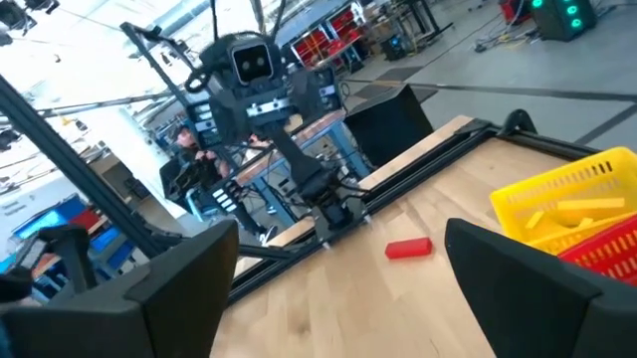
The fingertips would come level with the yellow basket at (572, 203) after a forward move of 260 millimeters.
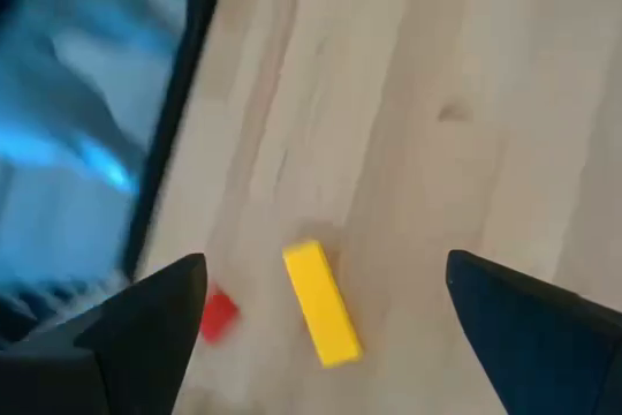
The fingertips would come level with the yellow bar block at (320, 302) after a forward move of 134 millimeters.
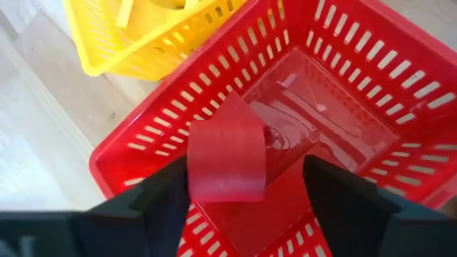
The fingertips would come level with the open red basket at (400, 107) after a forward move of 30 millimeters.
